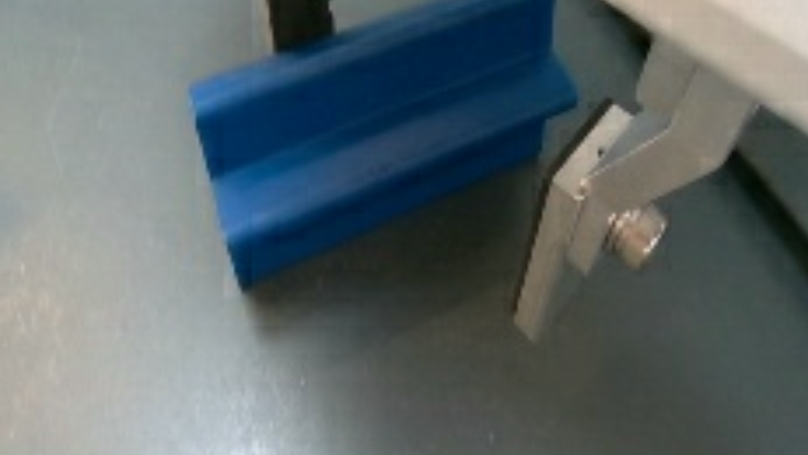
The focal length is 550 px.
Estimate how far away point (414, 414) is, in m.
0.142
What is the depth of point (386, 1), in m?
0.205
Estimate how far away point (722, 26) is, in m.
0.064
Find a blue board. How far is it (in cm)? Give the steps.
Position in the image: (309, 148)
Opposite edges: (213, 188), (559, 64)
Apparent size = √((559 - 213)² + (188 - 64)²) = 368 px
Real size ≈ 9.9 cm
Depth = focal length × real size / apparent size = 550 × 9.9 / 368 = 14.8 cm
